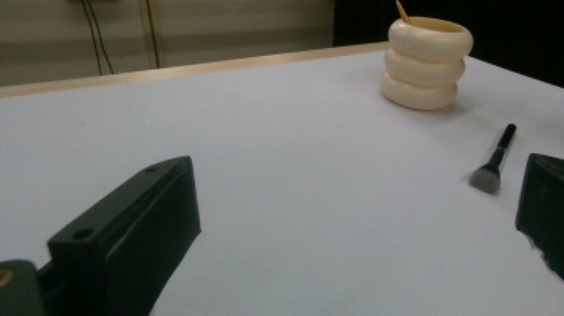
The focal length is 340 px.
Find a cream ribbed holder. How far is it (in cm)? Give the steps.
Position in the image: (431, 42)
Edge pixels: (384, 56), (464, 70)
Apparent span = √((464 − 384)² + (70 − 56)²) = 81 px
Real span ≈ 9.8 cm
Distance from the camera = focal length × real span ÷ apparent span = 340 × 9.8 ÷ 81 = 41.1 cm
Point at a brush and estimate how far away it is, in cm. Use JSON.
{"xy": [484, 178], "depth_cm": 29.5}
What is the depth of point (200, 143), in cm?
31.7
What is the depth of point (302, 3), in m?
1.732
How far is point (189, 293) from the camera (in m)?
0.188
